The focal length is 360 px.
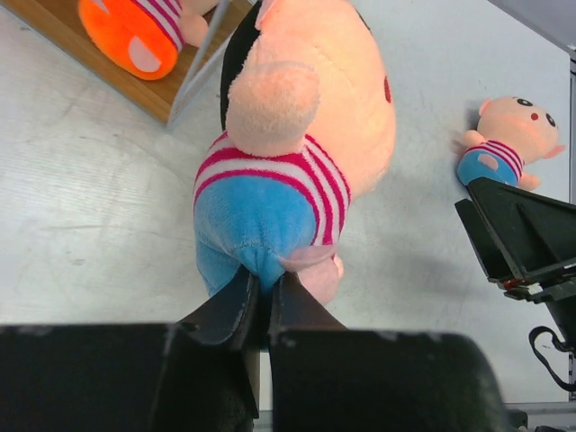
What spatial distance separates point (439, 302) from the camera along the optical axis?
52.2 centimetres

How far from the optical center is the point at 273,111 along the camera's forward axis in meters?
0.110

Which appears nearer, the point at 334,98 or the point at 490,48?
the point at 334,98

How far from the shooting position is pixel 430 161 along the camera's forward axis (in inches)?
21.27

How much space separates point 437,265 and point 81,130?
49.1 cm

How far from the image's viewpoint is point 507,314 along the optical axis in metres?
0.584

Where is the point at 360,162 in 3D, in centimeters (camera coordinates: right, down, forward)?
(3.2, -2.5, 15.3)

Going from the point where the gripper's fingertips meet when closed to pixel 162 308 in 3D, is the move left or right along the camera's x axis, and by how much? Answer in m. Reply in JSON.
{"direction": "left", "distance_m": 0.122}

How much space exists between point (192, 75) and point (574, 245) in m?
0.329

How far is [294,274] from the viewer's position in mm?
118

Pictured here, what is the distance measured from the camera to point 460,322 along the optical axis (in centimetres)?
53.7

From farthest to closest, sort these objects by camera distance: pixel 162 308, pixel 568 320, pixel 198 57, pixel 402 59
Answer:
pixel 402 59, pixel 162 308, pixel 198 57, pixel 568 320

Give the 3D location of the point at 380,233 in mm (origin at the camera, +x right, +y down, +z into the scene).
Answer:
(129, 19, 487)

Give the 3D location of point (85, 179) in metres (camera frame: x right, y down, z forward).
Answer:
(-0.195, -0.040, 0.343)

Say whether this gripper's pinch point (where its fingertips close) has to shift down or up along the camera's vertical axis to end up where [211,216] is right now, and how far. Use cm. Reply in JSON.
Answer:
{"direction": "up", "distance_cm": 1.8}

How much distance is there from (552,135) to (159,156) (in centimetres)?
54.2

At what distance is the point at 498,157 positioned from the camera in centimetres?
50.1

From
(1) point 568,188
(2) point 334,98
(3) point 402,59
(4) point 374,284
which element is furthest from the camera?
(1) point 568,188

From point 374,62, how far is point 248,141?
76 mm

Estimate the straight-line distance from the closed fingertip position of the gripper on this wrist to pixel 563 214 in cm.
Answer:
22.0

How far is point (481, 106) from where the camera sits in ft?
1.806

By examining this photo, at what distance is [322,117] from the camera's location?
0.138 m

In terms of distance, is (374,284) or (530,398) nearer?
(374,284)

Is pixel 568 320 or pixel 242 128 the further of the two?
pixel 568 320

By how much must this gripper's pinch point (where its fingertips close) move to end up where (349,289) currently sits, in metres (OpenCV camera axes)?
(0.087, 0.072, 0.309)

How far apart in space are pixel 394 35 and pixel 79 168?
0.473 m

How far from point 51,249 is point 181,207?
0.411 feet
